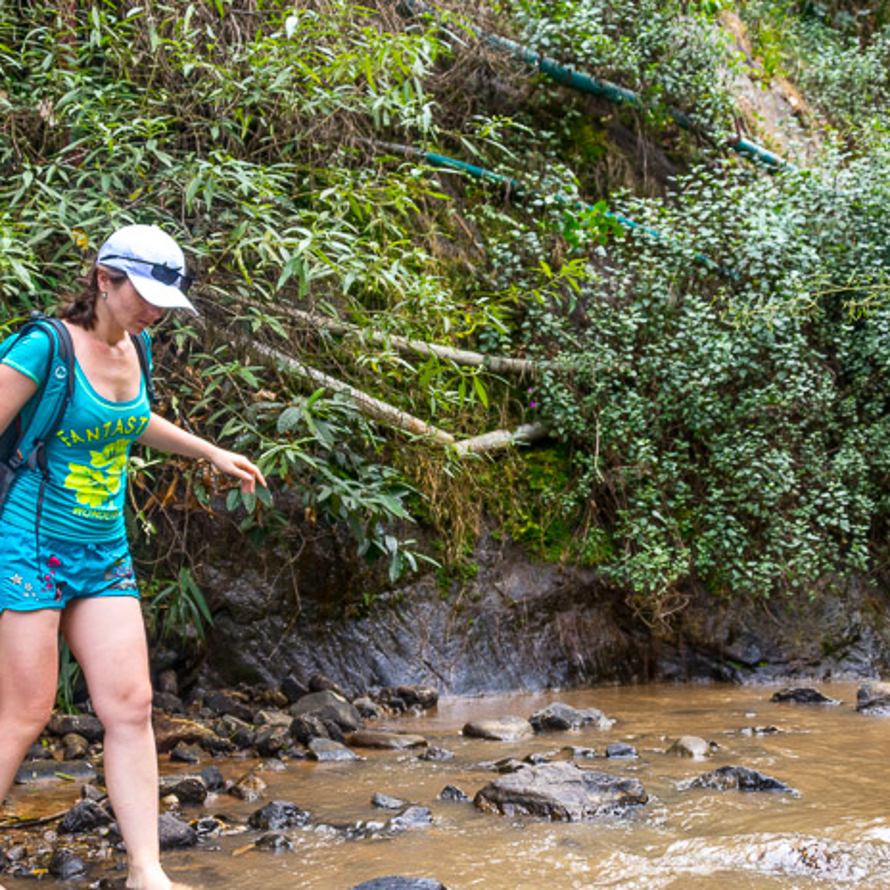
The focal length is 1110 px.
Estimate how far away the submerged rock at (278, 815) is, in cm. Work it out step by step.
Edges: (248, 819), (308, 813)
Actual span ~ 20.5 cm
Span in pixels = sqrt((308 - 248)**2 + (819 - 813)**2) = 60 px
Distance from the camera = focal length * actual span / span in pixels = 1110 * 20.5 / 60 = 379.2 cm
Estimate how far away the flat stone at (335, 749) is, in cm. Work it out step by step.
Edges: (306, 753), (356, 753)
Actual span ~ 21.8 cm
Span in pixels = 356 - 306 = 50 px
Distance from the camera = focal length * actual span / span in pixels = 1110 * 21.8 / 50 = 484.0 cm
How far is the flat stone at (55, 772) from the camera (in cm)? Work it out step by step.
Edges: (16, 773), (96, 770)
Actual span ~ 31.2 cm
Span in pixels = sqrt((96 - 16)**2 + (773 - 770)**2) = 80 px
Distance from the camera = focal length * actual span / span in pixels = 1110 * 31.2 / 80 = 432.9 cm
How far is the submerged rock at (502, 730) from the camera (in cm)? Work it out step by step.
Edges: (462, 728), (532, 728)
Actual span ~ 32.9 cm
Span in pixels = 532 - 462 = 70 px
Distance from the camera = focal length * actual span / span in pixels = 1110 * 32.9 / 70 = 521.7 cm
